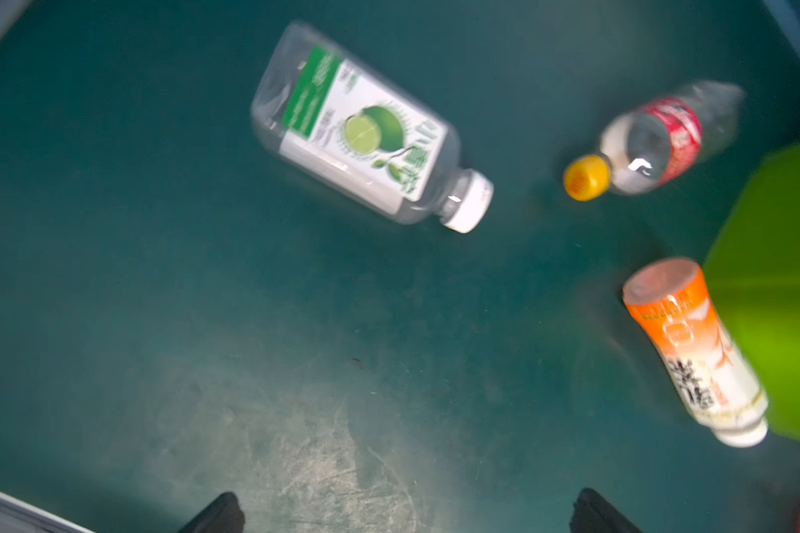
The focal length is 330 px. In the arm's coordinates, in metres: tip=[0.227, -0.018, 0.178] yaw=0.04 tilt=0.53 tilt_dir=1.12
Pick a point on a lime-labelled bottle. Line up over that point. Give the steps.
Lime-labelled bottle: at (338, 121)
Where the gripper would land: (344, 382)
Gap right in the image ≈ -0.009 m
Gap up in the image ≈ 0.159 m
Image right, in the arm's axes = (cos(yaw), sin(yaw)) = (cos(0.04), sin(0.04)) = (0.999, 0.040)
Image up, in the arm's axes = (-sin(yaw), cos(yaw)) = (-0.040, 0.999)
Move = gap right * image right + gap up * image up = -0.009 * (0.999, 0.040) + 0.159 * (-0.040, 0.999) = (-0.015, 0.158) m
Target = tip + move = (0.227, -0.018) + (-0.015, 0.158) = (0.212, 0.140) m
Distance to move = sqrt((-0.015)^2 + 0.158^2) = 0.159 m
Already lined up (within 0.02 m)? 0.159 >= 0.02, so no
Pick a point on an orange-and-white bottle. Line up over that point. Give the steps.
Orange-and-white bottle: at (667, 300)
Where the gripper would land: (344, 382)
Gap right in the image ≈ 0.246 m
Gap up in the image ≈ 0.057 m
Image right, in the arm's axes = (cos(yaw), sin(yaw)) = (cos(0.04), sin(0.04)) = (0.999, 0.040)
Image up, in the arm's axes = (-sin(yaw), cos(yaw)) = (-0.040, 0.999)
Move = gap right * image right + gap up * image up = 0.246 * (0.999, 0.040) + 0.057 * (-0.040, 0.999) = (0.243, 0.067) m
Target = tip + move = (0.227, -0.018) + (0.243, 0.067) = (0.470, 0.049) m
Distance to move = sqrt(0.243^2 + 0.067^2) = 0.252 m
Already lined up (within 0.02 m)? 0.252 >= 0.02, so no
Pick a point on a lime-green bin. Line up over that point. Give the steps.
Lime-green bin: at (796, 263)
Where the gripper would land: (344, 382)
Gap right in the image ≈ 0.351 m
Gap up in the image ≈ 0.086 m
Image right, in the arm's axes = (cos(yaw), sin(yaw)) = (cos(0.04), sin(0.04)) = (0.999, 0.040)
Image up, in the arm's axes = (-sin(yaw), cos(yaw)) = (-0.040, 0.999)
Move = gap right * image right + gap up * image up = 0.351 * (0.999, 0.040) + 0.086 * (-0.040, 0.999) = (0.347, 0.100) m
Target = tip + move = (0.227, -0.018) + (0.347, 0.100) = (0.574, 0.082) m
Distance to move = sqrt(0.347^2 + 0.100^2) = 0.361 m
Already lined up (within 0.02 m)? 0.361 >= 0.02, so no
